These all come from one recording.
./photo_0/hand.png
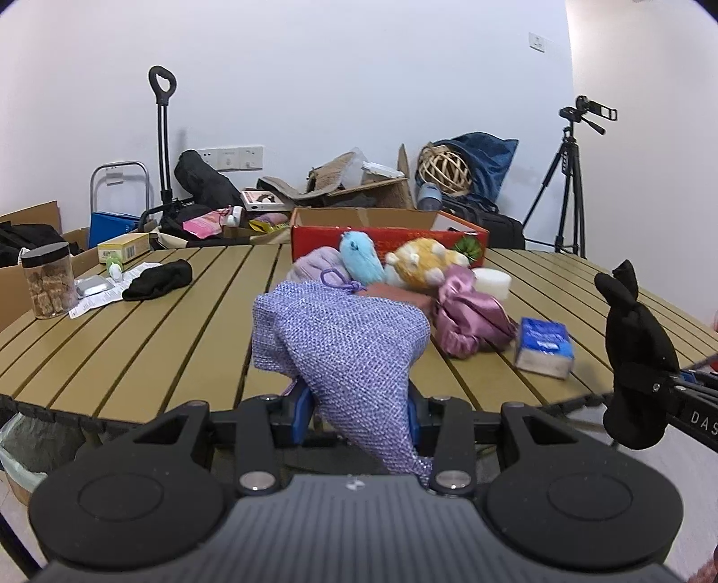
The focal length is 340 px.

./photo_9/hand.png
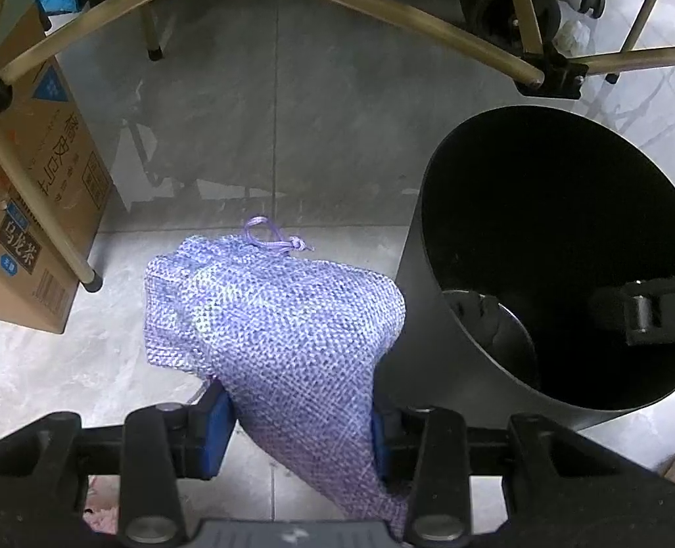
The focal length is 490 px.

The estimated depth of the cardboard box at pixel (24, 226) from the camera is 398 millimetres.
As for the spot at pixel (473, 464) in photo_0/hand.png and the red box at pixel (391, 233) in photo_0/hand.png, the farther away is the red box at pixel (391, 233) in photo_0/hand.png.
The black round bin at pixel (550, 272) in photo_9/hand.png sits 448 millimetres from the camera.
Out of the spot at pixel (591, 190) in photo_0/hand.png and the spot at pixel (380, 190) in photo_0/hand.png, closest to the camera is the spot at pixel (380, 190) in photo_0/hand.png.
